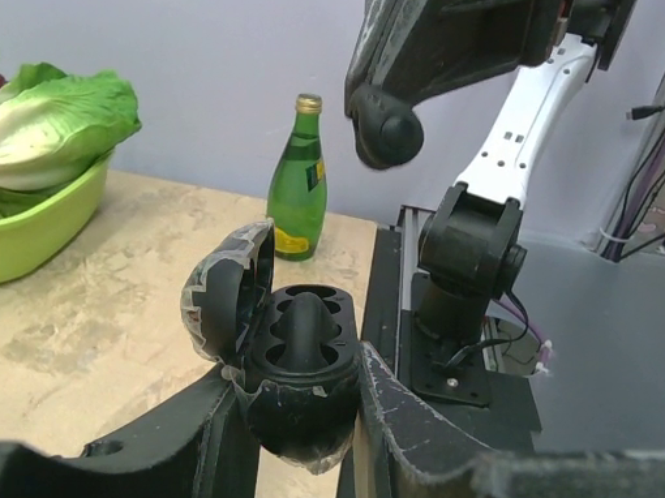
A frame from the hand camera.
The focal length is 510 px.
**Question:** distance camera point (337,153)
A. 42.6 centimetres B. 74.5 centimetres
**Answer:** B

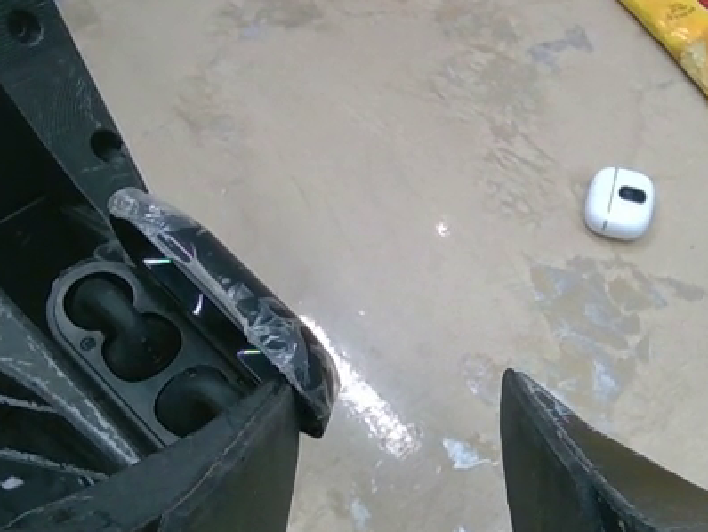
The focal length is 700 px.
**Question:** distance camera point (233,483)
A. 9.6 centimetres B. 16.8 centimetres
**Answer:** A

